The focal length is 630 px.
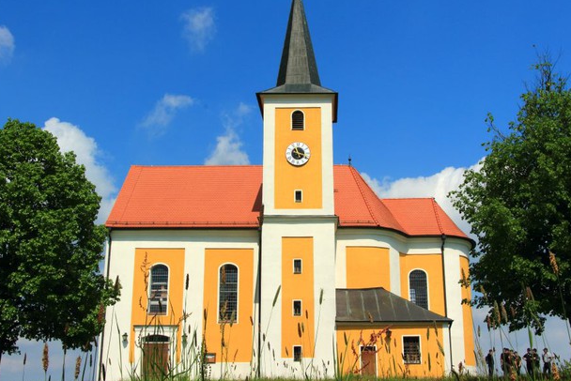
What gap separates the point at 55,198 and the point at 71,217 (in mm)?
1246

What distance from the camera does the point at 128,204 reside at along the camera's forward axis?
34967 millimetres

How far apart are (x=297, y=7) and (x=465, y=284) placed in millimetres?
23053

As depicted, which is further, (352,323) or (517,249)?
(352,323)

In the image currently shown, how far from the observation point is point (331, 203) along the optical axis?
102ft

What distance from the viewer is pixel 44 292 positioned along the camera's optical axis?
79.5 feet

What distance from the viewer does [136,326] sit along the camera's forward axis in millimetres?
31601

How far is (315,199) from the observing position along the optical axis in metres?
31.2

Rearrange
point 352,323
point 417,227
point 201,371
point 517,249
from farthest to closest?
point 417,227 > point 352,323 > point 517,249 > point 201,371

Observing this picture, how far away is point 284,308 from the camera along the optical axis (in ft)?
96.9

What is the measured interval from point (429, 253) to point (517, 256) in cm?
1301

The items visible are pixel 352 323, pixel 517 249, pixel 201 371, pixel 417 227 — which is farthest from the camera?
pixel 417 227

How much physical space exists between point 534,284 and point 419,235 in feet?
41.2

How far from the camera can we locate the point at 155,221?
110 feet

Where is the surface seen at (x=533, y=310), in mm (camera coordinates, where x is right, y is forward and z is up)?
(7875, 19803, -3796)

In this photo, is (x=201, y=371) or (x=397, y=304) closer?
(x=201, y=371)

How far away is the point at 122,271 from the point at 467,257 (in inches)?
754

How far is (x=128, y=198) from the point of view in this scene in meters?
35.4

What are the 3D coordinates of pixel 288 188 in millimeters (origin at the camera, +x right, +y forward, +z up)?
(166, 31362, 118)

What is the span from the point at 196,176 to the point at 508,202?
63.9 ft

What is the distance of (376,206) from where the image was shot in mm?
35282

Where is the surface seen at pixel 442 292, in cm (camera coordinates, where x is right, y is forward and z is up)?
(859, 3416, -556)
